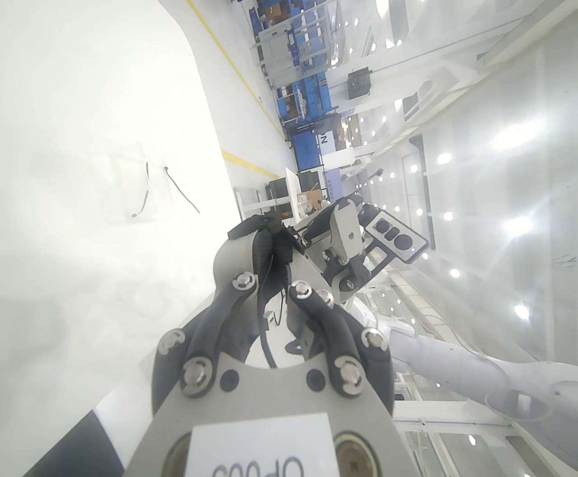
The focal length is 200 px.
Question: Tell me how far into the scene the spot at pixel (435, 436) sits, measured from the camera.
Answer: It's 404.2 cm away.

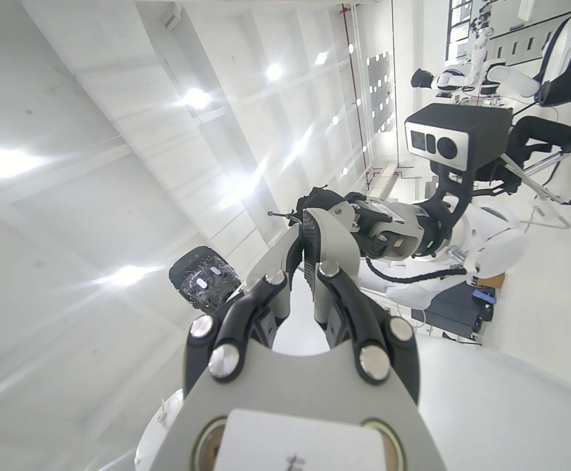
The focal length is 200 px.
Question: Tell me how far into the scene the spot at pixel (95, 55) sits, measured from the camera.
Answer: It's 235.9 cm away.

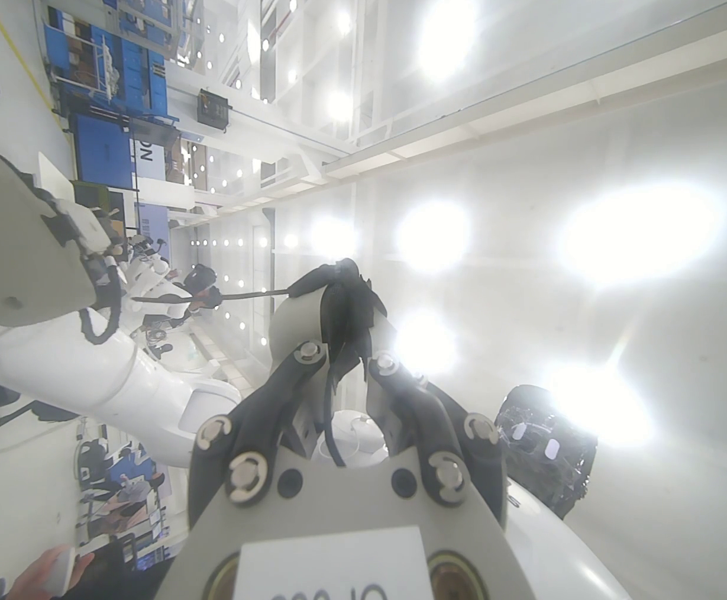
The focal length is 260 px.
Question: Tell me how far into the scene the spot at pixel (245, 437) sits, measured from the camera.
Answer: It's 7.0 cm away.

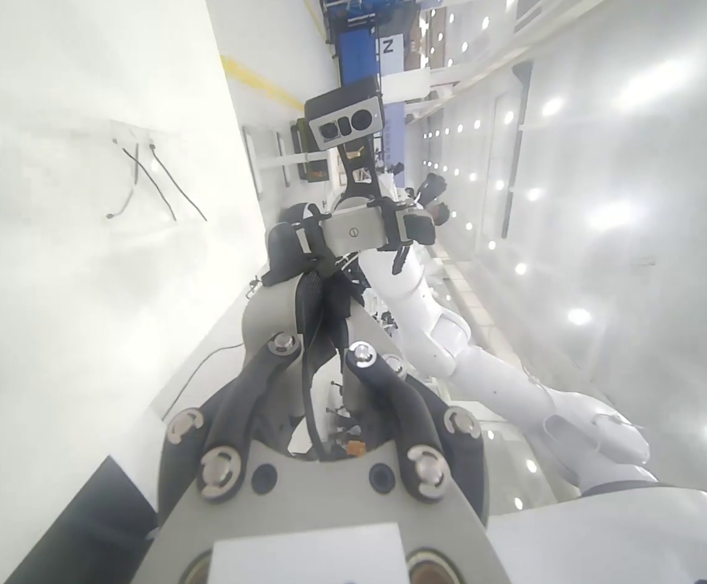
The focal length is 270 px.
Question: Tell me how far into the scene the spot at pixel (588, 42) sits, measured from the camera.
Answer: It's 384.0 cm away.

